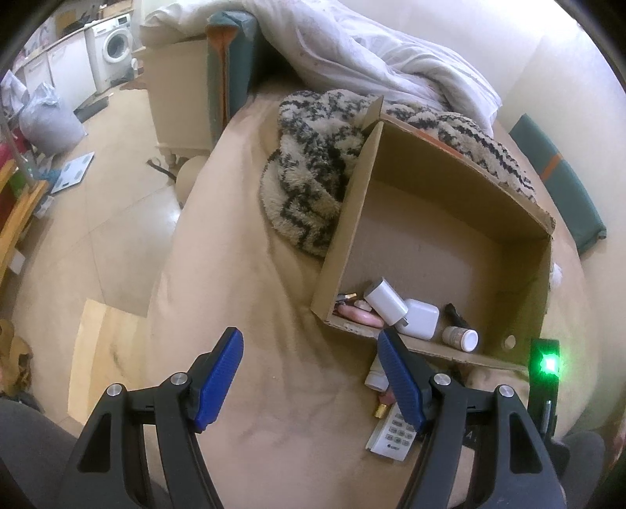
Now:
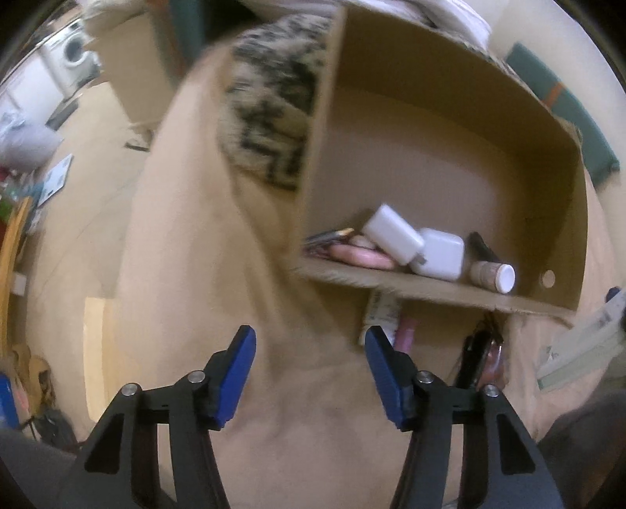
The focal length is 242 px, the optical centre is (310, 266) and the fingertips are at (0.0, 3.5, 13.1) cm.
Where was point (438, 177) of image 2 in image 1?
[427, 259]
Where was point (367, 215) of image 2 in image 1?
[368, 285]
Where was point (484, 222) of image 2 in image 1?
[459, 295]
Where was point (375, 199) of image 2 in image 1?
[375, 272]
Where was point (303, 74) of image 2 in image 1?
[336, 160]
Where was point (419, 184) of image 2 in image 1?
[411, 264]
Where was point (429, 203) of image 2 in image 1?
[416, 279]
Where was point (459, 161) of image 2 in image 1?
[446, 246]
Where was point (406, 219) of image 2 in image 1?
[396, 292]
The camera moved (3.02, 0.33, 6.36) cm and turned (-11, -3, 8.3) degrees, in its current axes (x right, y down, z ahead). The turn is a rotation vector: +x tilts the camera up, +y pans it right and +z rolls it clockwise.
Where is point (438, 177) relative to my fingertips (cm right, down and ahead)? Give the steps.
Match in image 1: (427, 259)
Lens distortion: too large to triangulate
Depth by eye ≈ 20.1 cm
Right of the camera ≈ 12.6 cm
Down from the camera ≈ -8.7 cm
From the fingertips = (right, down, depth) - fingertips = (12.6, -8.7, 20.1) - (0.0, 3.5, 13.1) = (12.6, -12.2, 7.0) cm
Would the fingertips close on that exact spot? no
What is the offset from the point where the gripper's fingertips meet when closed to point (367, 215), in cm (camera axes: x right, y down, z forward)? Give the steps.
Match in image 1: (368, 285)
Lens distortion: too large to triangulate
Depth by eye ≈ 19.9 cm
Right of the camera ≈ 4.9 cm
Down from the camera ≈ -4.4 cm
From the fingertips = (right, down, depth) - fingertips = (4.9, -4.4, 19.9) - (0.0, 3.5, 13.1) = (4.9, -7.9, 6.8) cm
Would the fingertips close on that exact spot? no
